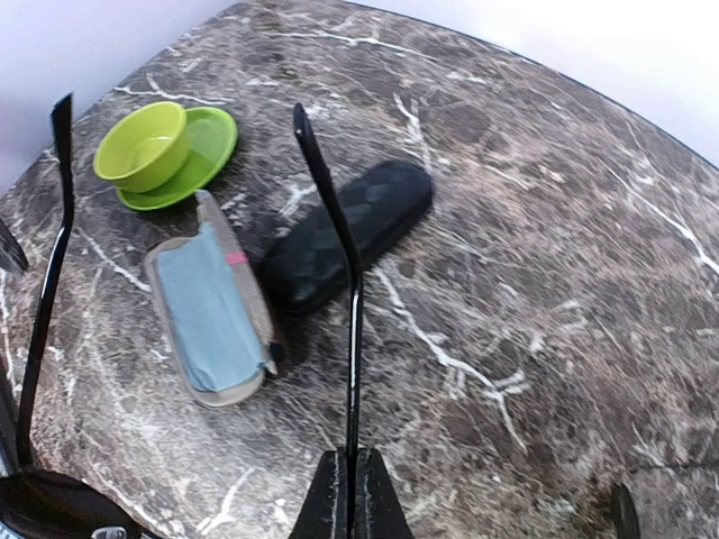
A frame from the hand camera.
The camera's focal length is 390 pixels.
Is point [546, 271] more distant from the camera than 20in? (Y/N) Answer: N
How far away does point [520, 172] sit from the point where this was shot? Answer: 13in
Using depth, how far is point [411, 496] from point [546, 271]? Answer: 8in
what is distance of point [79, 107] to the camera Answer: 20in
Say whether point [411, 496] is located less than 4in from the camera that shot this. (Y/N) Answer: N
